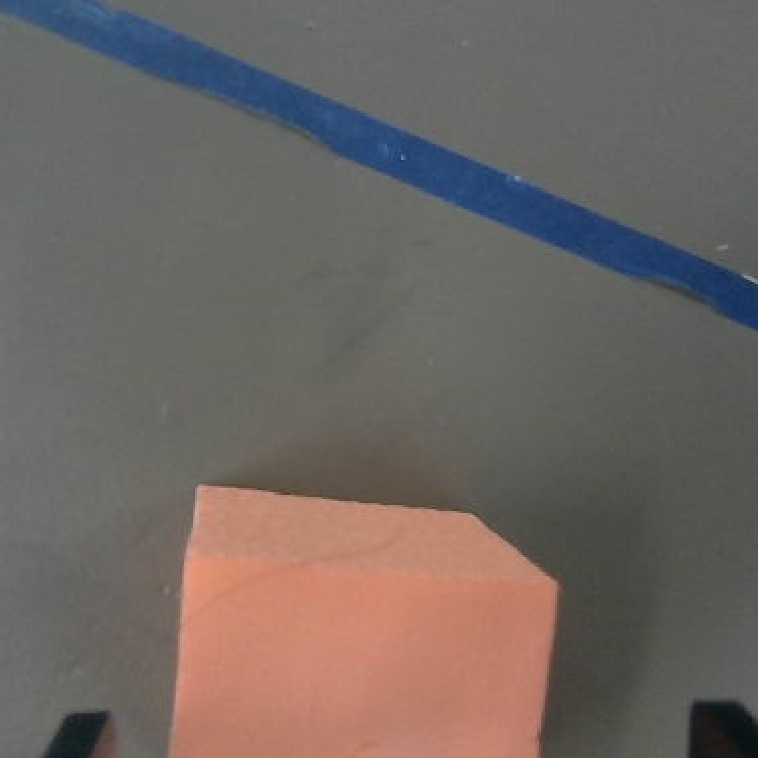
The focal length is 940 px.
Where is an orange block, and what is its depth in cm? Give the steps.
Pixel: (365, 649)
Endpoints: (178, 679), (539, 713)
Apparent span = sqrt((539 - 178)^2 + (713 - 679)^2) = 363 px
Real span ≈ 5.5 cm
Depth = focal length * real span / apparent span = 940 * 5.5 / 363 = 14.2 cm
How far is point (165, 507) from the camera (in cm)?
19.6
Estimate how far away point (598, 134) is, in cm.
19.8
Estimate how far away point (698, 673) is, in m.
0.209
